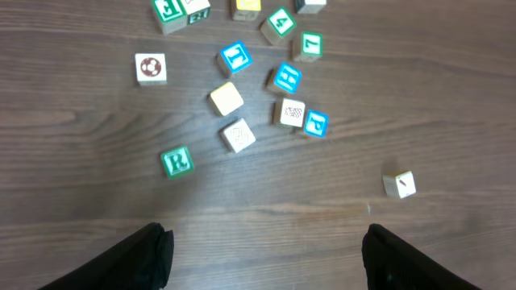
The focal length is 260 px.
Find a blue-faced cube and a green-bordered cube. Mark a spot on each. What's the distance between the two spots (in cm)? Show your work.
Blue-faced cube: pixel (234, 57), depth ≈ 30.6 cm
Green-bordered cube: pixel (178, 163), depth ≈ 29.4 cm
Offset across the image ≈ 13.8 cm
Depth offset = 30.6 - 29.4 = 1.2 cm
Distance = √(offset across the image² + depth offset²) = √(13.8² + 1.2²) = 13.9 cm
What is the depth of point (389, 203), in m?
0.413
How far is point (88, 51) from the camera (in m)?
0.292
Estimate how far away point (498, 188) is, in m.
0.479
